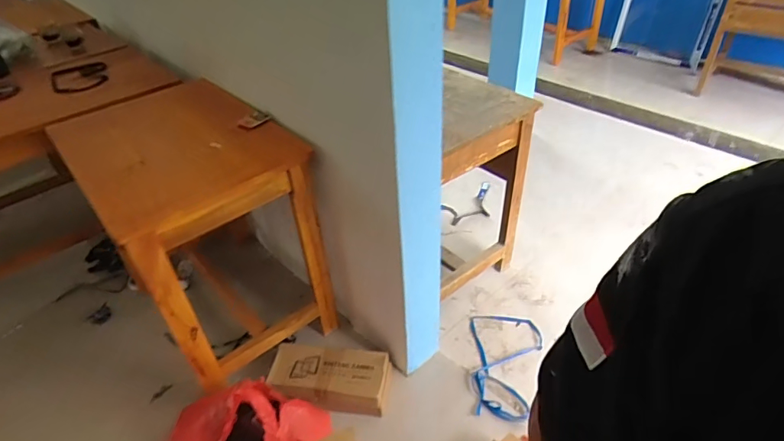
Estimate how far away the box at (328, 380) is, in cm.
146.5
